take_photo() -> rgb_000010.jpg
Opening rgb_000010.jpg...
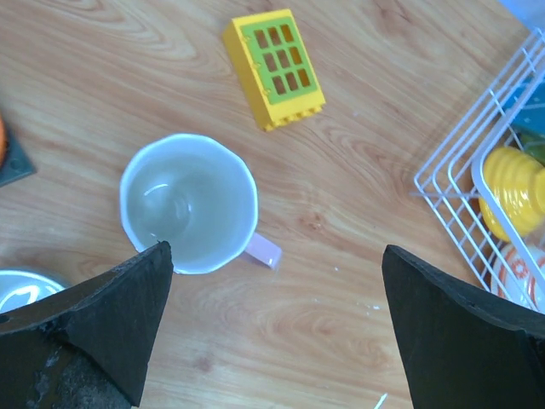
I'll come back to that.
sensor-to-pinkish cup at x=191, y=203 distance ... 31.4 centimeters
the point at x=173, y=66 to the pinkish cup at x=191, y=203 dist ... 12.5 centimeters
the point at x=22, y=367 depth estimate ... 6.2 centimeters
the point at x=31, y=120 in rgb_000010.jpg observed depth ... 28.3 centimeters
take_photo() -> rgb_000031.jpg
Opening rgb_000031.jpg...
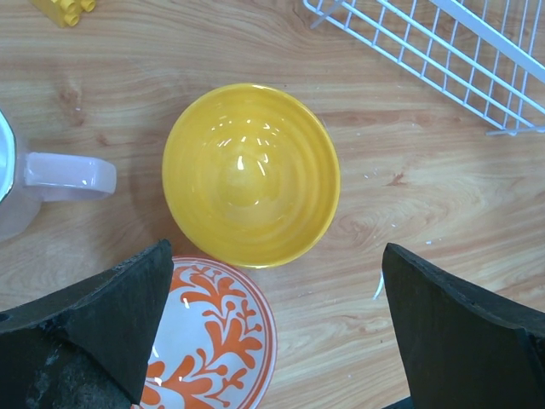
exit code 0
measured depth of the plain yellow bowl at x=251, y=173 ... 28.1 centimeters
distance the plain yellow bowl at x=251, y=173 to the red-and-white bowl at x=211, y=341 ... 12.5 centimeters
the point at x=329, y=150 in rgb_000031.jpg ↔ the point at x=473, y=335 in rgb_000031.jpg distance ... 20.2 centimeters
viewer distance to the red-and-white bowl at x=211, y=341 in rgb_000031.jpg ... 25.9 centimeters
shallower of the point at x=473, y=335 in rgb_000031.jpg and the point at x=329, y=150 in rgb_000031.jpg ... the point at x=473, y=335 in rgb_000031.jpg
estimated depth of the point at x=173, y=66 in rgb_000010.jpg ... 33.1 centimeters
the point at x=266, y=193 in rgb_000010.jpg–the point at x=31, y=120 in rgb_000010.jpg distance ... 20.2 centimeters
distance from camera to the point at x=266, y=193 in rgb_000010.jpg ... 36.1 centimeters
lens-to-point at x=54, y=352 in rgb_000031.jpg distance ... 7.1 centimeters
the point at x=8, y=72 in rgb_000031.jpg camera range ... 24.4 centimeters
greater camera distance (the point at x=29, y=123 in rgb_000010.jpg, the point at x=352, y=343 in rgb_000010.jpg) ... the point at x=352, y=343 in rgb_000010.jpg
